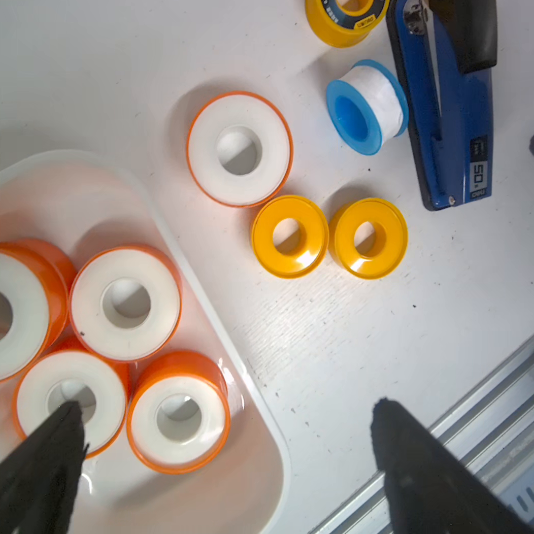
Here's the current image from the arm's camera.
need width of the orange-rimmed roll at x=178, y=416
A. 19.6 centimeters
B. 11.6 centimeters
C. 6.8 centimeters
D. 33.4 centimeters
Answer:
C.
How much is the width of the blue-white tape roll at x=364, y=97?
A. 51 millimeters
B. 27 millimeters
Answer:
A.
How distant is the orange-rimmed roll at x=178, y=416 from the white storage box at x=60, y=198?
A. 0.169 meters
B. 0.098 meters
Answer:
A.
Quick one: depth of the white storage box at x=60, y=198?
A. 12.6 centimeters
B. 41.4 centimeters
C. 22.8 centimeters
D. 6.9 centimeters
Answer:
C.
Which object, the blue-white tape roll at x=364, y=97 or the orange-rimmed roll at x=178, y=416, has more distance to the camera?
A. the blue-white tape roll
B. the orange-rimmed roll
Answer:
B.
